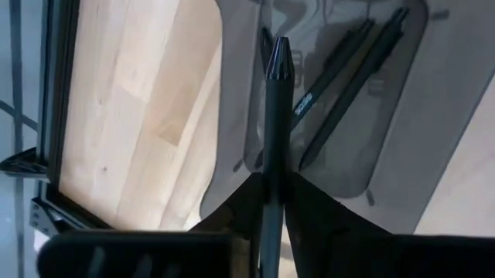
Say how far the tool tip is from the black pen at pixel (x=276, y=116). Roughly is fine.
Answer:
Roughly 3 cm.
